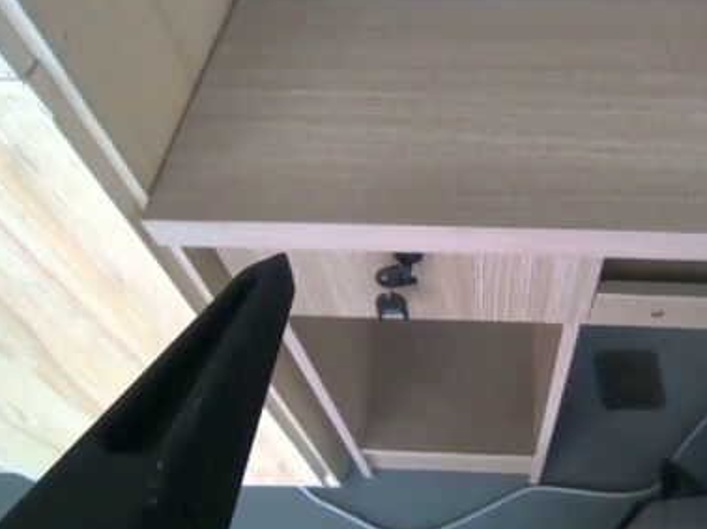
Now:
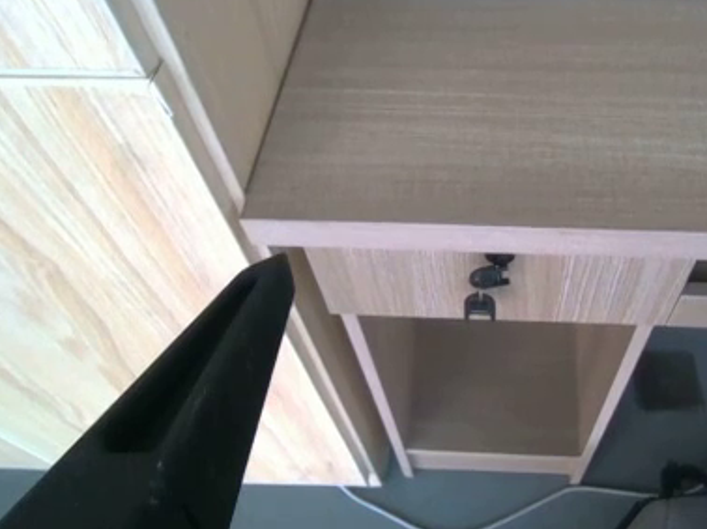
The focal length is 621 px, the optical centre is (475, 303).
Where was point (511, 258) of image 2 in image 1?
[419, 258]
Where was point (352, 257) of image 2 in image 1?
[264, 257]
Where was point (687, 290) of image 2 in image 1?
[601, 288]
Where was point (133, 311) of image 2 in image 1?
[55, 312]
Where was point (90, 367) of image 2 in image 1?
[24, 369]
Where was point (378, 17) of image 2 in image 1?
[299, 19]
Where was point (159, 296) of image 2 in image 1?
[78, 297]
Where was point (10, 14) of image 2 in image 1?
out of view
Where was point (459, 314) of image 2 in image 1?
[374, 314]
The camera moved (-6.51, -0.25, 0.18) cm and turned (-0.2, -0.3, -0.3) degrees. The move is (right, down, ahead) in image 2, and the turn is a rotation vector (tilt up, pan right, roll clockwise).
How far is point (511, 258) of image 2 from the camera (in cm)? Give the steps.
Match in image 1: (419, 258)
Lens distortion: small
Without the rotation = (419, 258) rotated by (0.2, 0.3, 0.3) degrees = (423, 256)
Parallax in x = 423 − 511 = -88 px
Pixels from centre = 423 − 475 = -52 px
Depth = (focal length × move right − pixels from centre × move ahead) / parallax = (621 × (-6.51) − (-52) × 0.18) / (-88) = (-4042.71 − (-9.36)) / (-88) = -4033.35 / (-88) = 45.8 cm
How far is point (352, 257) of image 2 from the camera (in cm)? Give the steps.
Match in image 1: (264, 257)
Lens distortion: small
Without the rotation = (264, 257) rotated by (0.2, 0.3, 0.3) degrees = (268, 254)
Parallax in x = 268 − 352 = -84 px
Pixels from centre = 268 − 475 = -207 px
Depth = (focal length × move right − pixels from centre × move ahead) / parallax = (621 × (-6.51) − (-207) × 0.18) / (-84) = (-4042.71 − (-37.26)) / (-84) = -4005.45 / (-84) = 47.7 cm
